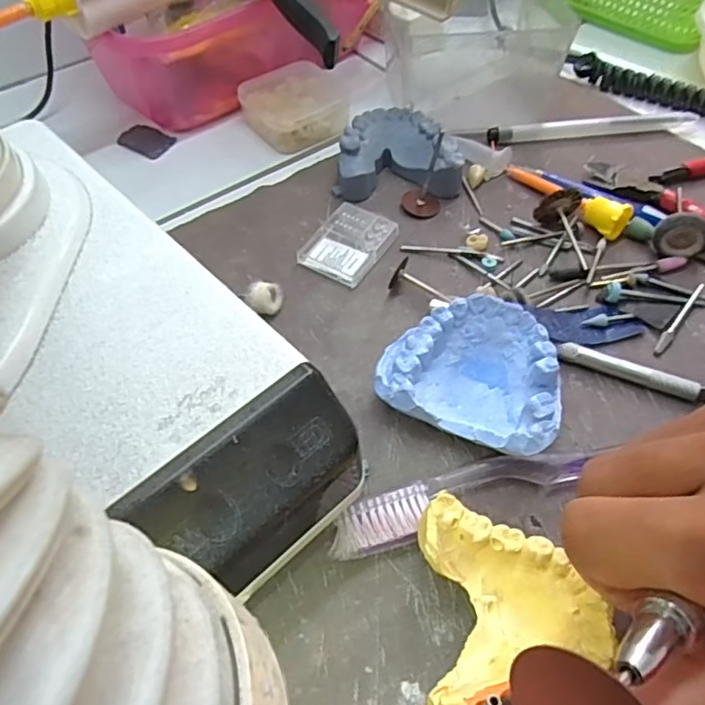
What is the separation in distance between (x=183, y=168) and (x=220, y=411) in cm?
22.8

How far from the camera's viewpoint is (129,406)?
0.165 m

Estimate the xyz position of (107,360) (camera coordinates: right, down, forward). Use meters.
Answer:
(-0.074, 0.003, 0.175)

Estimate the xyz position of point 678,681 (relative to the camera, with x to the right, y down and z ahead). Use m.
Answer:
(0.073, 0.073, 0.131)

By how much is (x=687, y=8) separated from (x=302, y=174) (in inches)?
11.27

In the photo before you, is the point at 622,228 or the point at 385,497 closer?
the point at 385,497

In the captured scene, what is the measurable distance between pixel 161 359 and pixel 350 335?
0.107 metres

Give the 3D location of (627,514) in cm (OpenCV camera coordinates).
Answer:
(6.5, 3.8, 13.8)

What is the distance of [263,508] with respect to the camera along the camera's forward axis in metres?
0.163

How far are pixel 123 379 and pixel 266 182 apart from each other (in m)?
0.192

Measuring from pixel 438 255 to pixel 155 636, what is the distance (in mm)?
250

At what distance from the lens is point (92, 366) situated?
0.570 feet

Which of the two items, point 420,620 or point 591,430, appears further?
point 591,430

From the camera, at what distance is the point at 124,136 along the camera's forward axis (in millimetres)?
356

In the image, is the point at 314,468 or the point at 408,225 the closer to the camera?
the point at 314,468

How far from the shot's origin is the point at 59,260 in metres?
0.196

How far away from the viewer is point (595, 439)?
0.232 m

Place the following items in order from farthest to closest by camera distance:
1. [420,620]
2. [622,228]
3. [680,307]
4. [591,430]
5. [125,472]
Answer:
[622,228], [680,307], [591,430], [420,620], [125,472]

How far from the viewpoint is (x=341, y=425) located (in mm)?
176

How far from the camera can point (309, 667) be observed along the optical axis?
187mm

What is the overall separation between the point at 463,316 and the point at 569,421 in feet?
0.201

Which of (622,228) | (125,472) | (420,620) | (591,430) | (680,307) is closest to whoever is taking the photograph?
(125,472)

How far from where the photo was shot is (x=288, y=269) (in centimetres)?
28.9
